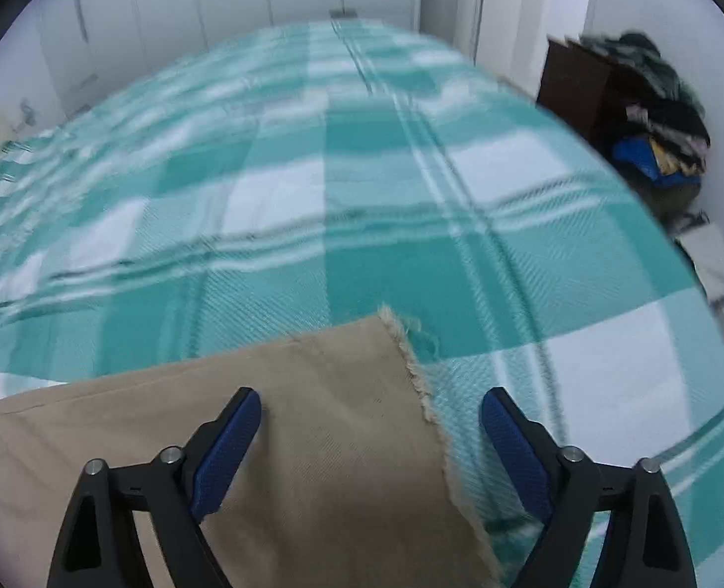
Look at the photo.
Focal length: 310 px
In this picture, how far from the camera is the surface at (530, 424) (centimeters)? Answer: 8.2
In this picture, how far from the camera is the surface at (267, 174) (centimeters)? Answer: 21.8
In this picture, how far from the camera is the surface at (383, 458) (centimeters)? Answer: 10.9
